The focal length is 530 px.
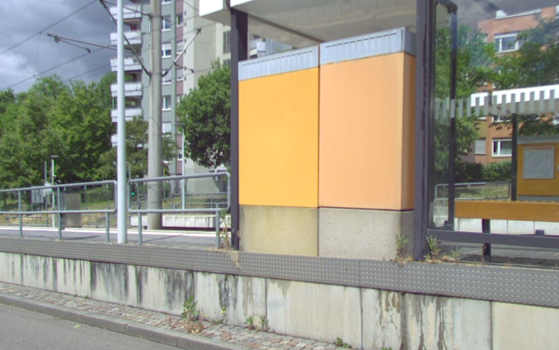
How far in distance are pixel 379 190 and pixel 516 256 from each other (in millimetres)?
1245

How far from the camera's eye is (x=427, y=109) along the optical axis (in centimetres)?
456

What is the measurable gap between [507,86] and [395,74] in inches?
36.5

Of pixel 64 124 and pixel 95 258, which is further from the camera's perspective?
pixel 64 124

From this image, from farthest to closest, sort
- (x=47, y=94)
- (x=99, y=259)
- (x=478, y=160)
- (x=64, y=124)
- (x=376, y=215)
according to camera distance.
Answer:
1. (x=47, y=94)
2. (x=64, y=124)
3. (x=99, y=259)
4. (x=376, y=215)
5. (x=478, y=160)

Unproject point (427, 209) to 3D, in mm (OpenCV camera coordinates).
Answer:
(1288, 290, 4528)

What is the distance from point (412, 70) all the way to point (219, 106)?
86.9ft

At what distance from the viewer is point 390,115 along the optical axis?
4675 mm

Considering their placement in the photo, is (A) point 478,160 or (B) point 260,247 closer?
(A) point 478,160

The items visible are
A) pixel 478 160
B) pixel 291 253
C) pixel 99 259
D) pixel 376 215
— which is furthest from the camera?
pixel 99 259

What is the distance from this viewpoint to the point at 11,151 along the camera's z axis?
163ft

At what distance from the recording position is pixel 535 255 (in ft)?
14.1

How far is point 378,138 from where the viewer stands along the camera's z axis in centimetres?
472

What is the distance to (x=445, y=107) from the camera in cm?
443

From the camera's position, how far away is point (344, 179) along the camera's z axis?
498cm

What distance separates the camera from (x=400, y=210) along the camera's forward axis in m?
4.59

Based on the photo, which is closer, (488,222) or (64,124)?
(488,222)

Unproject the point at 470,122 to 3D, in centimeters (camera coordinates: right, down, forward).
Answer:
(154, -41, 424)

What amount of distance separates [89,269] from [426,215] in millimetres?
5376

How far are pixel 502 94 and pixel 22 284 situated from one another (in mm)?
8500

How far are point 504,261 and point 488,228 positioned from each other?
0.28 metres

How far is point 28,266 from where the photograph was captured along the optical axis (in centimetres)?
923

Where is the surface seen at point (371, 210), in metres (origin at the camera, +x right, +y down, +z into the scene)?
(0.84, 0.31, 4.77)
